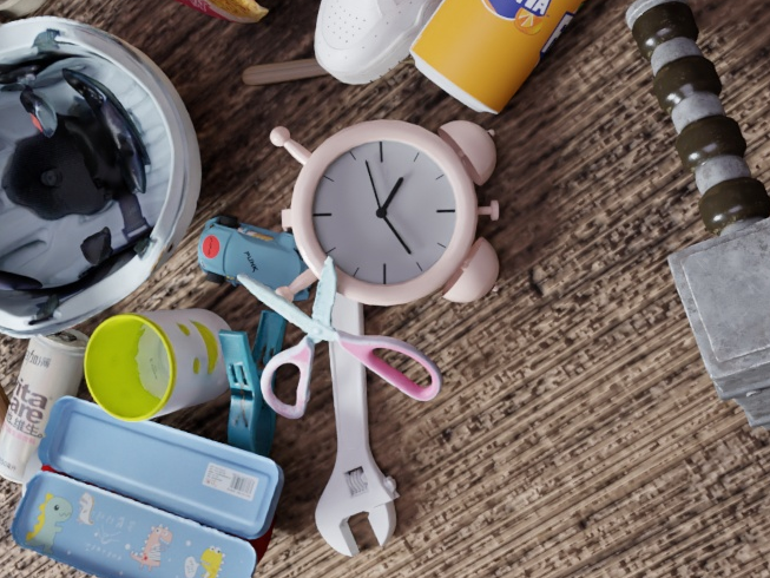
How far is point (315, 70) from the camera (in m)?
0.831
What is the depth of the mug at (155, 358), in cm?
86.3
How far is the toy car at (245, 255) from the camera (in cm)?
87.0
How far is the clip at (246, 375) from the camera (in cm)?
86.3
